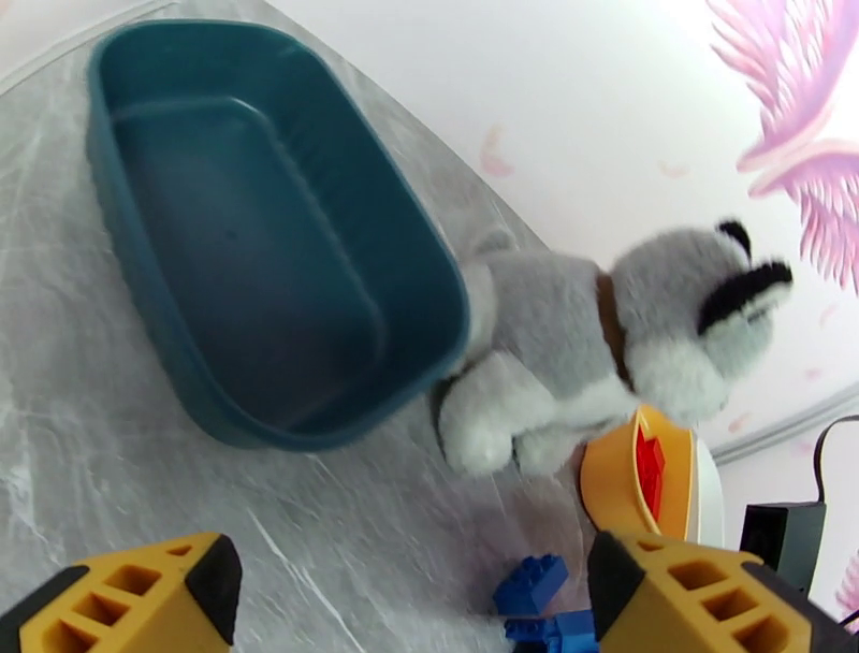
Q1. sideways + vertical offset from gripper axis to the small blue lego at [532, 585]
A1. right 7.2 cm; down 17.2 cm

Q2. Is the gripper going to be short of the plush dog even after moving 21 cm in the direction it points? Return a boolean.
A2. false

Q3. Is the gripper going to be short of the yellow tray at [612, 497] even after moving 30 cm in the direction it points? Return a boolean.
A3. false

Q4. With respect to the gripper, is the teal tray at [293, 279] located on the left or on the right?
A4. left

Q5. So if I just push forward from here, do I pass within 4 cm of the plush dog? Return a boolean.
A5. false

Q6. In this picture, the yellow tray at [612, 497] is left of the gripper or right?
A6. right

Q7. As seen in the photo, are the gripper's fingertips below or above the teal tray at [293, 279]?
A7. below

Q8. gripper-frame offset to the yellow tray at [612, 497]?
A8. right 16.7 cm; down 19.5 cm; forward 18.2 cm

